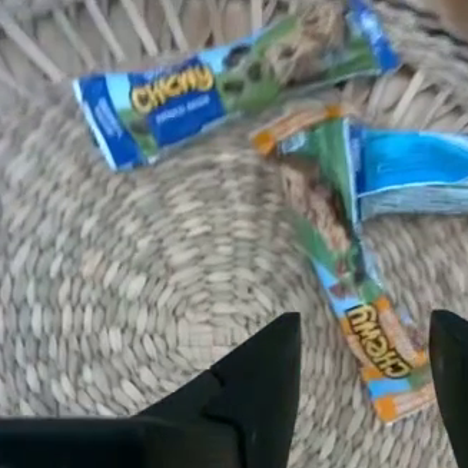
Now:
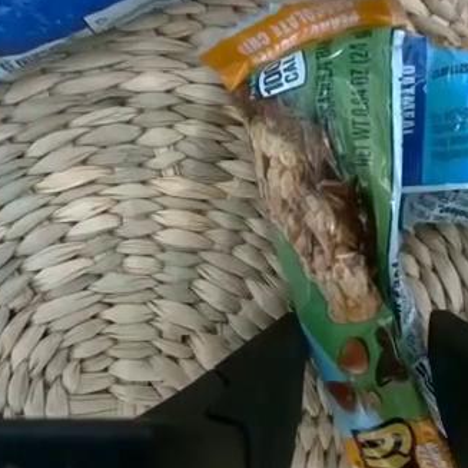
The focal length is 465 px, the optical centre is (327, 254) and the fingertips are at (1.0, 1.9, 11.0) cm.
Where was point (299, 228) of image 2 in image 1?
[308, 209]
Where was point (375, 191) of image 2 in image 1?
[345, 192]
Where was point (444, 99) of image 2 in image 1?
[374, 151]
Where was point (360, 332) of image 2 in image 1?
[343, 256]
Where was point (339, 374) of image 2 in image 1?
[334, 279]
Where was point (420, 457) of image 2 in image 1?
[381, 320]
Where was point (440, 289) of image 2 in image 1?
[387, 254]
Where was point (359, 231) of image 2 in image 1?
[339, 211]
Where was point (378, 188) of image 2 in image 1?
[346, 191]
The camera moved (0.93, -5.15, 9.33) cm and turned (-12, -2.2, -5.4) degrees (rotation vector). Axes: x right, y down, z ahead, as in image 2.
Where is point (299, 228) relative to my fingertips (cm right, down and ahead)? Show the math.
In image 1: (308, 209)
Lens distortion: small
Corrected for the turn = (308, 209) rotated by (12, 2.2, 5.4) degrees = (335, 107)
Parallax in y = 107 − 228 = -121 px
Pixels from centre = 107 − 254 = -147 px
Depth = (focal length × move down − pixels from centre × move ahead) / parallax = (465 × (-5.15) − (-147) × 9.33) / (-121) = (-2394.75 − (-1371.51)) / (-121) = -1023.24 / (-121) = 8.5 cm
Right of the camera = (x − centre x) × depth / focal length = (299 − 327) × 8.5 / 465 = -0.5 cm
Down from the camera = (y − centre y) × depth / focal length = (228 − 254) × 8.5 / 465 = -0.5 cm
Offset = (right, down, depth) − fingertips = (-0.5, -0.5, 8.5) − (1.0, 1.9, 11.0) = (-1.5, -2.4, -2.5) cm
Would closing now pinch that exact spot? no
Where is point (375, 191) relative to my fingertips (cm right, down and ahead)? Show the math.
In image 1: (345, 192)
Lens distortion: small
Corrected for the turn = (345, 192) rotated by (12, 2.2, 5.4) degrees = (375, 91)
Parallax in y = 91 − 191 = -100 px
Pixels from centre = 91 − 254 = -163 px
Depth = (focal length × move down − pixels from centre × move ahead) / parallax = (465 × (-5.15) − (-163) × 9.33) / (-100) = (-2394.75 − (-1520.79)) / (-100) = -873.96 / (-100) = 8.7 cm
Right of the camera = (x − centre x) × depth / focal length = (375 − 327) × 8.7 / 465 = 0.9 cm
Down from the camera = (y − centre y) × depth / focal length = (191 − 254) × 8.7 / 465 = -1.2 cm
Offset = (right, down, depth) − fingertips = (0.9, -1.2, 8.7) − (1.0, 1.9, 11.0) = (-0.1, -3.1, -2.3) cm
Would closing now pinch that exact spot? no
